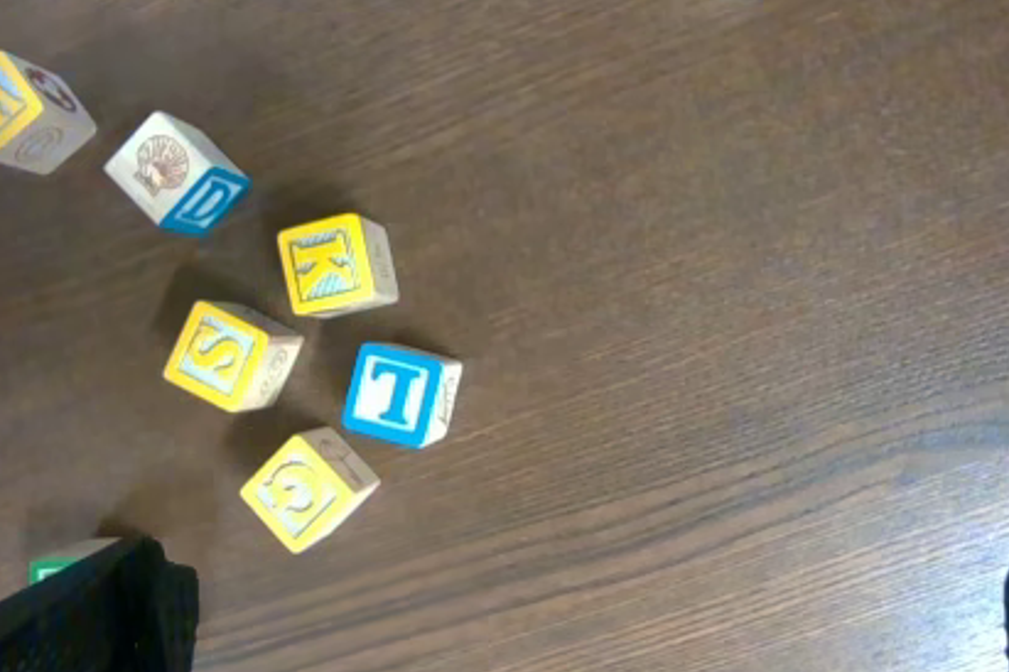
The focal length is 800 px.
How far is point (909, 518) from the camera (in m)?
0.283
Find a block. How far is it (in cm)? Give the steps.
Location: (313, 481)
Edges: (274, 453), (342, 521)
Apparent span = √((342 - 274)² + (521 - 453)²) = 96 px
Physical span ≈ 3.3 cm
Distance = focal length × physical span / apparent span = 800 × 3.3 / 96 = 27.5 cm
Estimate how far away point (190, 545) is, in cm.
30.7
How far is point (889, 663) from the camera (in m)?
0.280
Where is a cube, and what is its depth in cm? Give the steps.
Location: (170, 170)
Edges: (142, 210), (210, 143)
Apparent span = √((210 - 142)² + (210 - 143)²) = 95 px
Physical span ≈ 3.4 cm
Distance = focal length × physical span / apparent span = 800 × 3.4 / 95 = 28.6 cm
